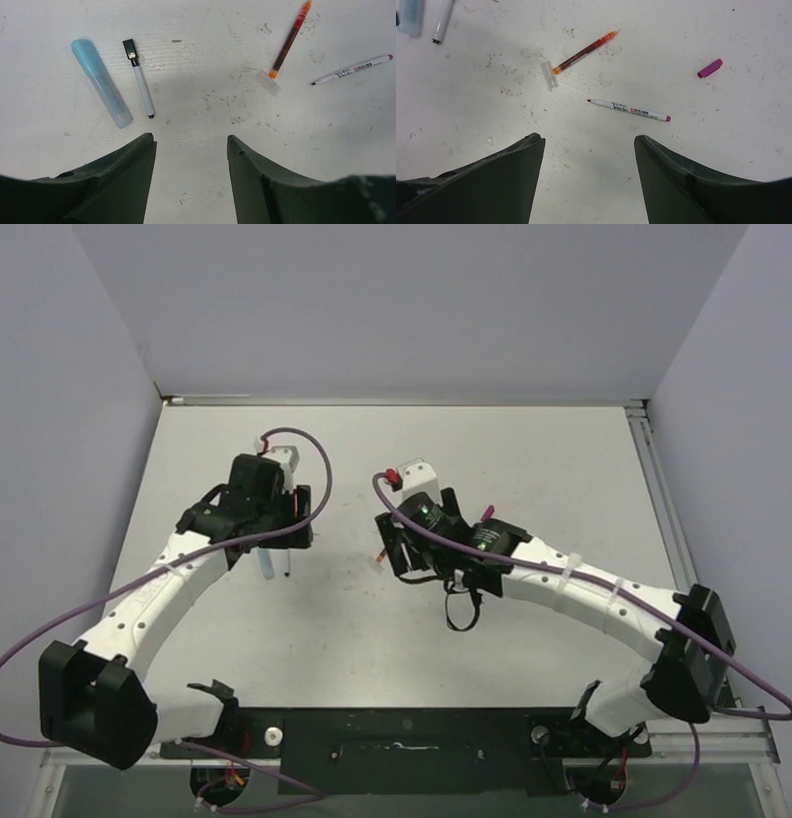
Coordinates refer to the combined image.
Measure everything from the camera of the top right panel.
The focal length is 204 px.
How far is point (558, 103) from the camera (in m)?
0.31
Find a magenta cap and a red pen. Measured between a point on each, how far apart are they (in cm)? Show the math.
Magenta cap: at (710, 68), depth ~ 32.5 cm
Red pen: at (585, 51), depth ~ 31.0 cm
Difference across the image ~ 20.2 cm
Depth difference = 32.5 - 31.0 = 1.5 cm
Total distance = sqrt(difference across the image**2 + depth difference**2) = sqrt(20.2**2 + 1.5**2) = 20.3 cm
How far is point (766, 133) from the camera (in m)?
0.34
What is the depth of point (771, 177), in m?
0.34
